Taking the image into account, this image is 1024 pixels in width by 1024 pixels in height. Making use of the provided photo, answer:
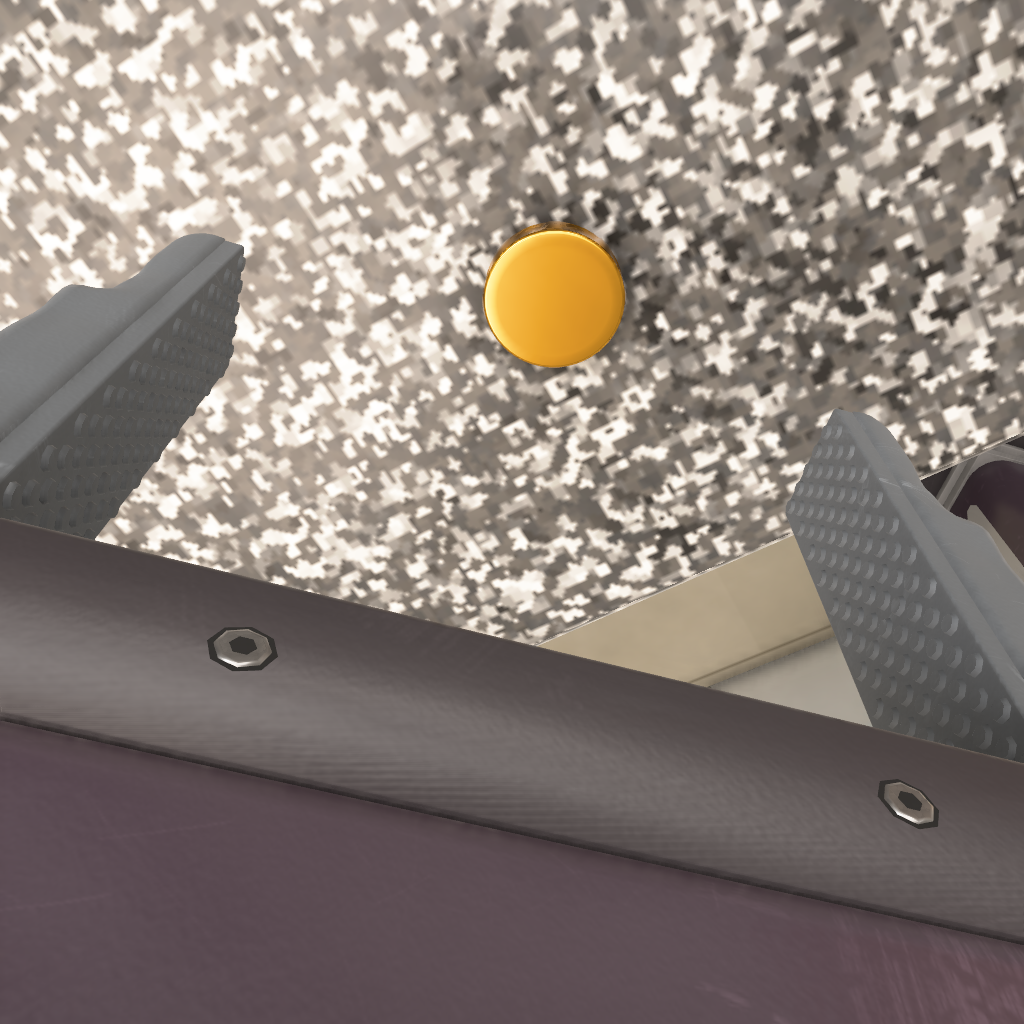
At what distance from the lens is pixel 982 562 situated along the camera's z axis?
0.460ft

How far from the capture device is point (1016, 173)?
0.907ft

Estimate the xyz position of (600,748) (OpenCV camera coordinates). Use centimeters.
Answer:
(0.6, 1.7, 7.0)

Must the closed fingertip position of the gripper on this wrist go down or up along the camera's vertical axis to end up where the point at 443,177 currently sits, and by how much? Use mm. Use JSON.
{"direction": "up", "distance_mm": 73}

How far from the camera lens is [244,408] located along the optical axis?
32.1 cm

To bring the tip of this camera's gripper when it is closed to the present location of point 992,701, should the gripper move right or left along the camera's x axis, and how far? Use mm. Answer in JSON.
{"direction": "right", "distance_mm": 53}

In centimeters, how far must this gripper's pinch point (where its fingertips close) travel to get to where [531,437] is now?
13.8

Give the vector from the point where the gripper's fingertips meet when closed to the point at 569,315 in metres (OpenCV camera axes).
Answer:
(0.013, -0.035, 0.107)

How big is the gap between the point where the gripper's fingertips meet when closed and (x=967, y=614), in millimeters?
88

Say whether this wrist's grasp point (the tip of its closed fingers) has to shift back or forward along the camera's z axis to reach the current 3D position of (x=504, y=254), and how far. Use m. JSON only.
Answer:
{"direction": "forward", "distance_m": 0.099}

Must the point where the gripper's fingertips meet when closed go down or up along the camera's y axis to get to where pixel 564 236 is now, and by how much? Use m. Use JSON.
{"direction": "up", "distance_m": 0.055}

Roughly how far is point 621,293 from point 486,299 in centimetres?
4.0

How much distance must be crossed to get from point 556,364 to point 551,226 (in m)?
0.041

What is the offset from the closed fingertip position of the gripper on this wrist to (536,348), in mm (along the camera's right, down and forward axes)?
(4, -26, 112)

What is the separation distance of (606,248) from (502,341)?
41mm

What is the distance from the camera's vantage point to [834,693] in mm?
1385

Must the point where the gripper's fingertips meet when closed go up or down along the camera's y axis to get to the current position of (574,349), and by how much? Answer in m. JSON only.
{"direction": "up", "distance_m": 0.026}

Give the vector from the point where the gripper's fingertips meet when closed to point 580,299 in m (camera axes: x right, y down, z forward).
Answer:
(0.017, -0.039, 0.104)

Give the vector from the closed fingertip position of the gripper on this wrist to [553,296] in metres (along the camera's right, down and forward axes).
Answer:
(0.009, -0.040, 0.104)

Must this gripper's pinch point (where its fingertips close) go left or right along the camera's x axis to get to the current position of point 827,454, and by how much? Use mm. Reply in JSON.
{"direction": "right", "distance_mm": 54}
